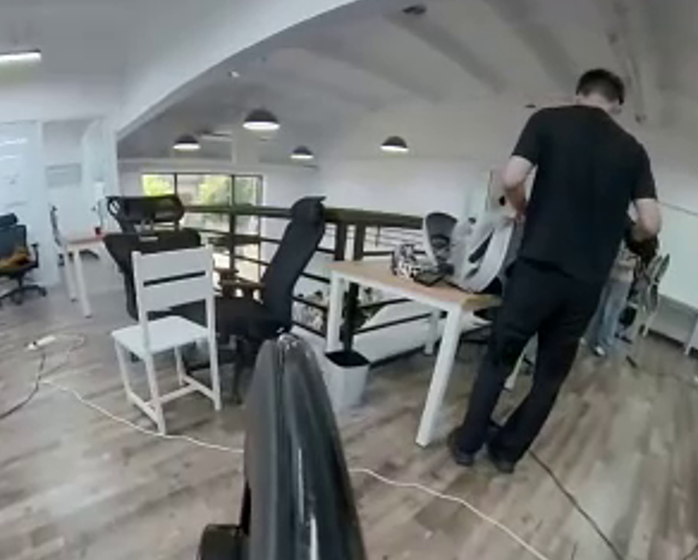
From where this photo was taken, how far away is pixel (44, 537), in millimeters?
It's roughly 776 mm from the lens.
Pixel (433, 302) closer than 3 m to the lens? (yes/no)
yes
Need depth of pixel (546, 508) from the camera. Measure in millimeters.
It's 1282 mm away.
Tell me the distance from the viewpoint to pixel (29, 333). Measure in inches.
Close to 103.0 in.
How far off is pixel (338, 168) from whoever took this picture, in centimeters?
640.9 cm, roughly.
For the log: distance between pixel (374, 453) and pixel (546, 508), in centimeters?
84.1 cm or so.
